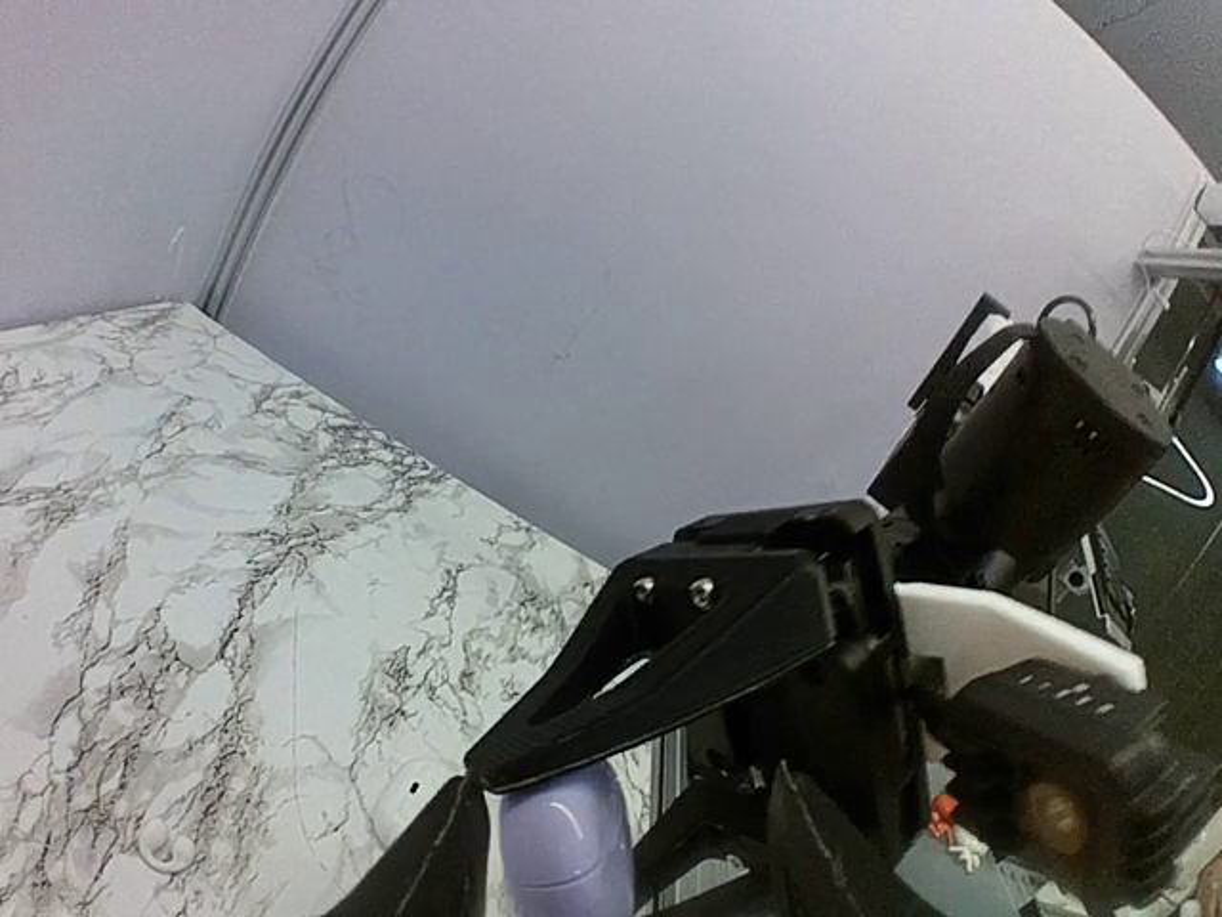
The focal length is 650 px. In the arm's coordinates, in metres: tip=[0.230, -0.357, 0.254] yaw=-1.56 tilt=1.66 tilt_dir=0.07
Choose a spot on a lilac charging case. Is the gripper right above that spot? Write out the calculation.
Lilac charging case: at (566, 841)
Where the gripper would land: (551, 882)
Gap right in the picture: about 0.000 m
Gap up in the picture: about 0.007 m
Picture right, in the arm's axes = (cos(yaw), sin(yaw)) = (cos(-1.56), sin(-1.56)) = (0.011, -1.000)
Picture up, in the arm's axes = (-sin(yaw), cos(yaw)) = (1.000, 0.011)
Move = gap right * picture right + gap up * picture up = 0.000 * (0.011, -1.000) + 0.007 * (1.000, 0.011) = (0.007, 0.000) m
Goal = tip + move = (0.230, -0.357) + (0.007, 0.000) = (0.237, -0.357) m
Distance to move = sqrt(0.007^2 + 0.000^2) = 0.007 m
Lined up (within 0.02 m)? 0.007 < 0.02, so yes
